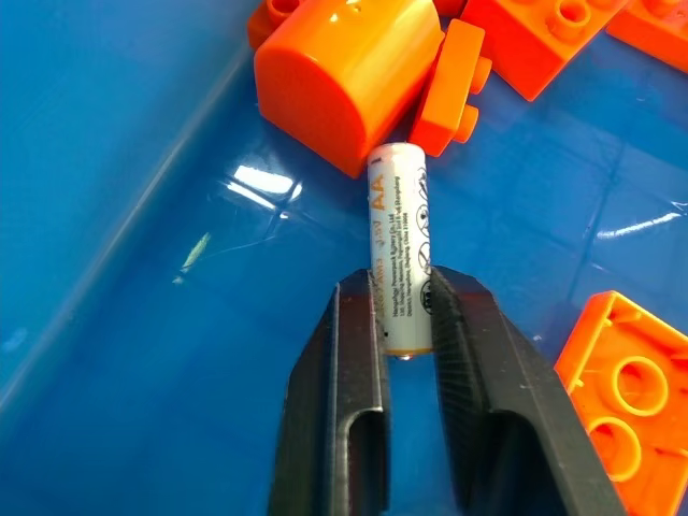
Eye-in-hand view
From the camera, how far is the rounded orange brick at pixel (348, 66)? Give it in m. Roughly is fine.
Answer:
0.09 meters
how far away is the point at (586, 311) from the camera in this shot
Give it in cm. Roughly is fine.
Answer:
10 centimeters
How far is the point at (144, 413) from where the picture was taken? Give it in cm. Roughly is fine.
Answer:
9 centimeters
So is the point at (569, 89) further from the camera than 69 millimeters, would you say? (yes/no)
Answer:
yes
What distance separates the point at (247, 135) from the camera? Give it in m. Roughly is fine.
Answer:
0.11 meters
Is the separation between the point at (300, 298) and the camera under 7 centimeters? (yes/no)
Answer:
no
